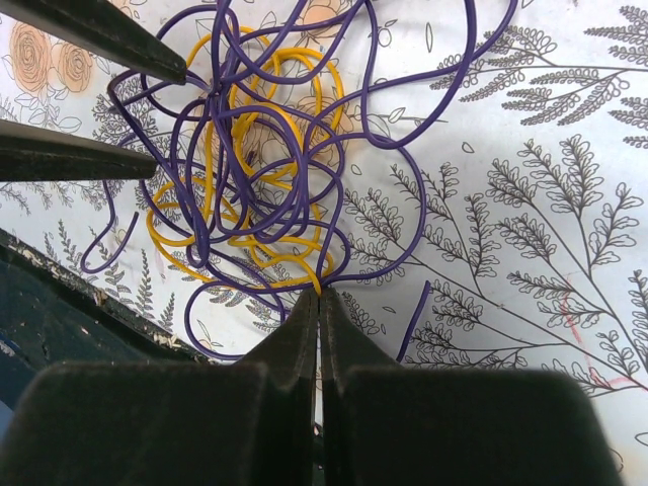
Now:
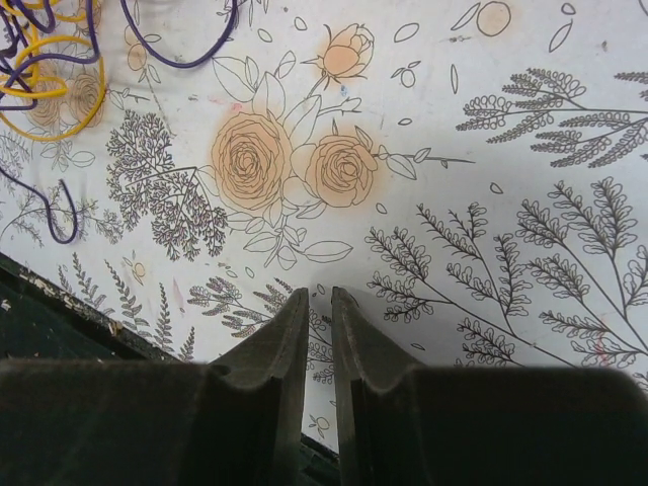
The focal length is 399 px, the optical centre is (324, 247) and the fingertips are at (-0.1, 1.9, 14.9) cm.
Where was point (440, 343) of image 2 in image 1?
[411, 306]
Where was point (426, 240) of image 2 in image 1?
[399, 201]
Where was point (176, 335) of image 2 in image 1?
[157, 302]
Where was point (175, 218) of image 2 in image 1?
[158, 183]
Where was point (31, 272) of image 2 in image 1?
[20, 243]
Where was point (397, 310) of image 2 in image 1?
[369, 272]
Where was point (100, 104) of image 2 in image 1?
[87, 69]
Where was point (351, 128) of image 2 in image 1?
[329, 88]
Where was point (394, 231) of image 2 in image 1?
[368, 192]
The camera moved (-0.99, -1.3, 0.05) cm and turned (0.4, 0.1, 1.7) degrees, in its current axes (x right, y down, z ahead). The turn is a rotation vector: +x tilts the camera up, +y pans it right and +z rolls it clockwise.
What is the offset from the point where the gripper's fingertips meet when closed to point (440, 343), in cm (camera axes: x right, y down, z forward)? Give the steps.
Same point in image 1: (411, 306)
Lens distortion: small
With the camera's turn undone = (411, 306) rotated by (-0.4, -0.1, -1.7) degrees = (412, 306)
Parallax in y = 306 − 343 = -37 px
Pixels from centre = 306 − 247 = 59 px
Depth = (focal length × move down − pixels from centre × move ahead) / parallax = (399 × (-1.3) − 59 × 0.05) / (-37) = (-518.7 − 2.95) / (-37) = -521.65 / (-37) = 14.1 cm
Right of the camera = (x − centre x) × depth / focal length = (440 − 324) × 14.1 / 399 = 4.1 cm
Down from the camera = (y − centre y) × depth / focal length = (343 − 247) × 14.1 / 399 = 3.4 cm
From the fingertips = (right, down, depth) − fingertips = (4.1, 3.4, 14.1) − (-0.1, 1.9, 14.9) = (4.2, 1.5, -0.8) cm
Would closing now pinch that exact spot? maybe
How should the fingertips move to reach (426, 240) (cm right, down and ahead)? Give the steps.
Same point in image 1: (399, 201)
Lens distortion: small
With the camera's turn undone = (399, 201) rotated by (-0.4, -0.1, -1.7) degrees = (397, 202)
Parallax in y = 202 − 240 = -38 px
Pixels from centre = 202 − 247 = -45 px
Depth = (focal length × move down − pixels from centre × move ahead) / parallax = (399 × (-1.3) − (-45) × 0.05) / (-38) = (-518.7 − (-2.25)) / (-38) = -516.45 / (-38) = 13.6 cm
Right of the camera = (x − centre x) × depth / focal length = (426 − 324) × 13.6 / 399 = 3.5 cm
Down from the camera = (y − centre y) × depth / focal length = (240 − 247) × 13.6 / 399 = -0.2 cm
From the fingertips = (right, down, depth) − fingertips = (3.5, -0.2, 13.6) − (-0.1, 1.9, 14.9) = (3.6, -2.1, -1.3) cm
Would closing now pinch that exact spot? no
